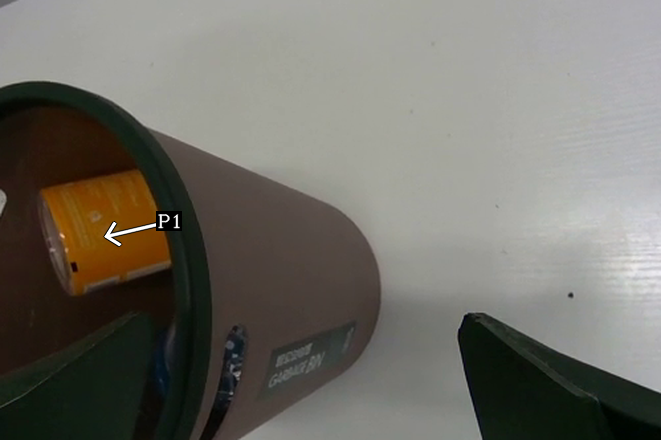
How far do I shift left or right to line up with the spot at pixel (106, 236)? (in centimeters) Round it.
left 11
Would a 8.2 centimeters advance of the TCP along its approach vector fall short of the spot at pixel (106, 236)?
yes
